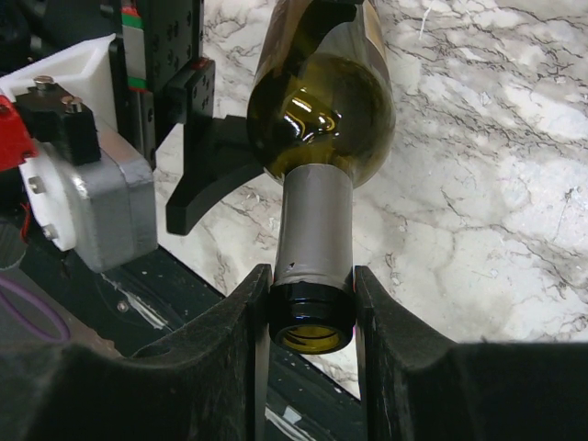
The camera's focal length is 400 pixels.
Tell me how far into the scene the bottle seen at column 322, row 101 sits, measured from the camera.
The z-distance from the camera to the bottle seen at column 322, row 101 is 171 millimetres.
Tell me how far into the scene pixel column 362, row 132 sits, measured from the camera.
The z-distance from the camera to pixel column 362, row 132 is 175 millimetres.
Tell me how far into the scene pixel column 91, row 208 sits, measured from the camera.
The z-distance from the camera to pixel column 91, row 208 is 126 millimetres.
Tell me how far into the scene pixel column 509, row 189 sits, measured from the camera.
The z-distance from the camera to pixel column 509, row 189 is 303 millimetres.
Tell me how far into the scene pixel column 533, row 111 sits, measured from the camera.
The z-distance from the camera to pixel column 533, row 111 is 294 millimetres.
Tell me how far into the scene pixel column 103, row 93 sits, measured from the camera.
The z-distance from the camera to pixel column 103, row 93 is 164 millimetres.
